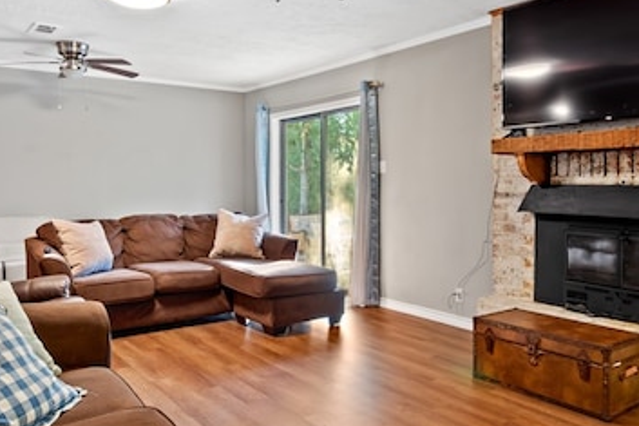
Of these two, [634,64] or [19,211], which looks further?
[19,211]

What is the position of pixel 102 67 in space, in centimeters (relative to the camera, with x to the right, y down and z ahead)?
(-178, -119, 450)

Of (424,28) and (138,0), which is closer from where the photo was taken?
(138,0)

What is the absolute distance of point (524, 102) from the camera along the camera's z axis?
3.83 meters

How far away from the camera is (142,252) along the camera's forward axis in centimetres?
525

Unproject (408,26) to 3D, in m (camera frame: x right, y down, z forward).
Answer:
(0.70, -1.48, 4.46)

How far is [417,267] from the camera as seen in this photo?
5.00m

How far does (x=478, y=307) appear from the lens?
4048mm

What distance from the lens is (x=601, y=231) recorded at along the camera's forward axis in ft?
11.8

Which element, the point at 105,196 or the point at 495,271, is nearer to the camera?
the point at 495,271

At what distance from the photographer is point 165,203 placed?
6.57 m

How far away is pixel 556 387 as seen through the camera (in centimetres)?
307

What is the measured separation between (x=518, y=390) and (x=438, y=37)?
2830 mm

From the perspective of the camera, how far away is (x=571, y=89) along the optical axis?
3564 millimetres

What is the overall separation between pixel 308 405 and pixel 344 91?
3.50 metres

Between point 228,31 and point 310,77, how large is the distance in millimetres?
1781

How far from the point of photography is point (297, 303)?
4446 mm

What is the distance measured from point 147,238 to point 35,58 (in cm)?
208

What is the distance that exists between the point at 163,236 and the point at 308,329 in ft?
5.78

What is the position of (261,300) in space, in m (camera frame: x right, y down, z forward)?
(-0.46, 0.67, 4.40)

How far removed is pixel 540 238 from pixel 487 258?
1.77 ft

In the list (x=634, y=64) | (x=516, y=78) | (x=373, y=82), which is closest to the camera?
(x=634, y=64)

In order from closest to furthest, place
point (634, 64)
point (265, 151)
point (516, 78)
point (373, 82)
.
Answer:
point (634, 64), point (516, 78), point (373, 82), point (265, 151)
